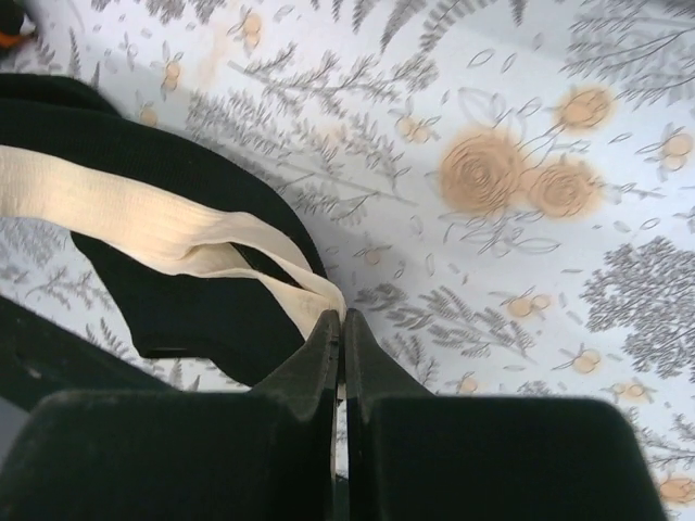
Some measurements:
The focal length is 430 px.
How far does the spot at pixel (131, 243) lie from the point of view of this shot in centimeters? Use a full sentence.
The camera is separated from the spot at pixel (131, 243) by 21.1 cm.
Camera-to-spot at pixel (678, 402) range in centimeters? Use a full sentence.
The depth of the spot at pixel (678, 402) is 22.8 cm.
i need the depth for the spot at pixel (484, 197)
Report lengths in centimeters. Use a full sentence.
The estimated depth of the spot at pixel (484, 197) from the camera is 22.8 cm.
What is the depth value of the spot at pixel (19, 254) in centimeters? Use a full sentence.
Looking through the camera, the spot at pixel (19, 254) is about 35.4 cm away.
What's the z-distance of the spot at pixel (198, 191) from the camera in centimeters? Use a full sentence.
From the viewpoint of this photo, the spot at pixel (198, 191) is 21.9 cm away.
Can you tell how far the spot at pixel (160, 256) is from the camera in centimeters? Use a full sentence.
Relative to the camera, the spot at pixel (160, 256) sits at a depth of 21.0 cm.
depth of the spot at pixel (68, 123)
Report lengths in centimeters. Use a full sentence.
The image puts the spot at pixel (68, 123) at a depth of 21.1 cm.
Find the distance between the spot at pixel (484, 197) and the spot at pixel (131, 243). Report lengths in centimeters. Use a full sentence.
Between the spot at pixel (484, 197) and the spot at pixel (131, 243), the distance is 18.4 cm.
